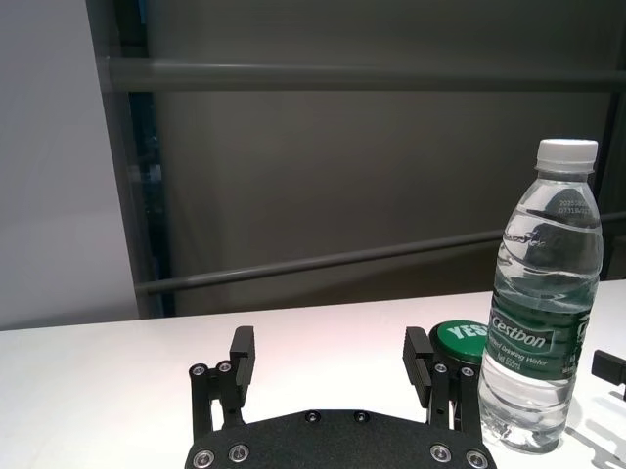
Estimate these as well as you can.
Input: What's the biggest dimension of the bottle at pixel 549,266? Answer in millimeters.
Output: about 223 mm
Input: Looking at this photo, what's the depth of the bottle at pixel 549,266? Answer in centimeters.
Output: about 24.7 cm
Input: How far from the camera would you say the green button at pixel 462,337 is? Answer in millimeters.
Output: about 362 mm
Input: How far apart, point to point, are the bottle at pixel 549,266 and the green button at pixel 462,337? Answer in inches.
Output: about 5.4 in
